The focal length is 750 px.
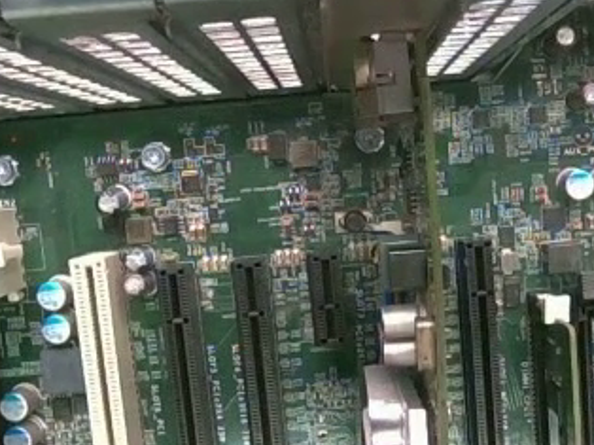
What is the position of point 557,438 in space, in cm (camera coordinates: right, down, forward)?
(7.4, 6.1, 20.3)

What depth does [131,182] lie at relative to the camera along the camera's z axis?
0.211 meters

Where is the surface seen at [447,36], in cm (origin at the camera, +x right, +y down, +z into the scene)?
(2.8, -3.4, 13.7)

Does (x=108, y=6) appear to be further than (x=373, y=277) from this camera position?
No

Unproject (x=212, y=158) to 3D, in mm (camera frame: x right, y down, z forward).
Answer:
(-23, -18, 209)

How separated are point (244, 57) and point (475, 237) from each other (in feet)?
0.297

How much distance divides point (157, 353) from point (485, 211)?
0.100 meters

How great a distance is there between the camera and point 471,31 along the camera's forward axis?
5.30 inches

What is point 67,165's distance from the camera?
21.1cm

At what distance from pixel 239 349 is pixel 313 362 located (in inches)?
0.83

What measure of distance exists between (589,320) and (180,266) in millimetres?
115

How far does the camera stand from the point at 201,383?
0.212 metres

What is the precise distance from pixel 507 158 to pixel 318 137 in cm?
5.3

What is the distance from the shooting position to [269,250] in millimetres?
209

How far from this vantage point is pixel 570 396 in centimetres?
18.8

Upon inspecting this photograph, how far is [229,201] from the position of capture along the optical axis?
0.687ft

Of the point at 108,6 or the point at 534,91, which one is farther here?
the point at 534,91

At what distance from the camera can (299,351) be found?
0.210 metres

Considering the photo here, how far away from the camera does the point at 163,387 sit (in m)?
0.213

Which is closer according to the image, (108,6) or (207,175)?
(108,6)

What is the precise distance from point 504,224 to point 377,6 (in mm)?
109
